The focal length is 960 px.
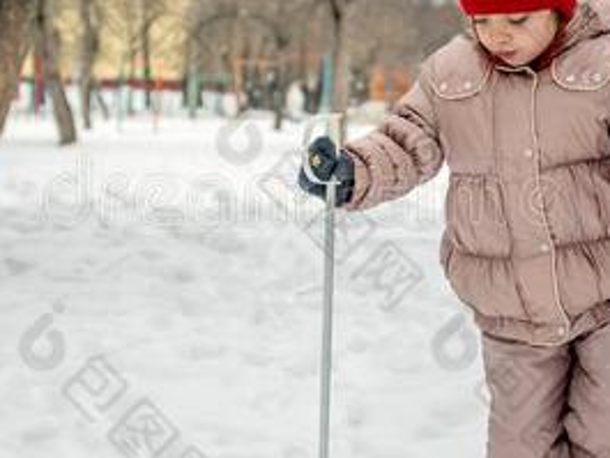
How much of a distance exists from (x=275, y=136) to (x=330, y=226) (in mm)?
18733

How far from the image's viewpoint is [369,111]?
97.3ft

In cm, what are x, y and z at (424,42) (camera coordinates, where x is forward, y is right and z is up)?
(3110, 391, 610)

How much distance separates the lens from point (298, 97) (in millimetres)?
39252

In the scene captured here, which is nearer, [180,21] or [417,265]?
[417,265]

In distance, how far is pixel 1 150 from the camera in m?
13.8

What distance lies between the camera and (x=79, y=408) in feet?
11.3

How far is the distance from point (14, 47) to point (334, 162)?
129 inches

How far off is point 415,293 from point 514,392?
3.01 m

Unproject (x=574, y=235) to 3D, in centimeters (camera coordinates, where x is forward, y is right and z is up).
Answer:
(211, 59, -1)

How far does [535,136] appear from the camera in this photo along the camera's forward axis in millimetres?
2106

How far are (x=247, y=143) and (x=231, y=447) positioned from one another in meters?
14.0

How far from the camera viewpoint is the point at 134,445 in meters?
3.15

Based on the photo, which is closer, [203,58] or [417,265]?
[417,265]

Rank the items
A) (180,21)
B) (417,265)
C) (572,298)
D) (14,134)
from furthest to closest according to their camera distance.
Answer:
(180,21)
(14,134)
(417,265)
(572,298)

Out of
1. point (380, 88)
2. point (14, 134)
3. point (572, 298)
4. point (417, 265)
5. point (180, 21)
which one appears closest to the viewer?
point (572, 298)

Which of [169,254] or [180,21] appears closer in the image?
[169,254]

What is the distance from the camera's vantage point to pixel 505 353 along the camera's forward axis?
2221 millimetres

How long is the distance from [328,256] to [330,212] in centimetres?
21

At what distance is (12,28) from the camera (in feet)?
15.9

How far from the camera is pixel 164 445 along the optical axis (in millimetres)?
3147

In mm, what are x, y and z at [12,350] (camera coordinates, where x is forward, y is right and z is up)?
(3997, -1206, -501)

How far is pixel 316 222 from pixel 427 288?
197cm
